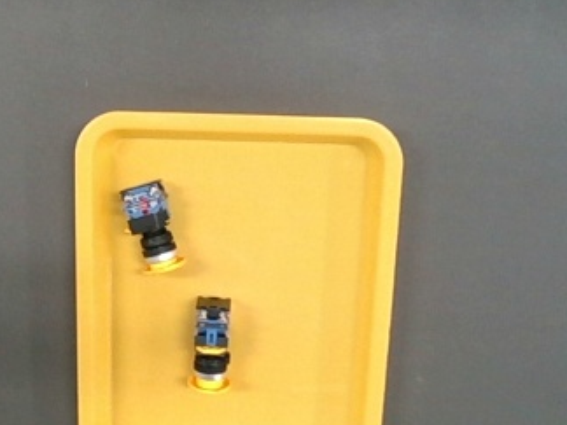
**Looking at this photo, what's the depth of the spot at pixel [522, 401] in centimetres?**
64.2

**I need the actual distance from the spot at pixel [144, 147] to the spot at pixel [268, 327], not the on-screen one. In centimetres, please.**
19.5

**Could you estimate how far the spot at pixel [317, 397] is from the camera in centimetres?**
62.7

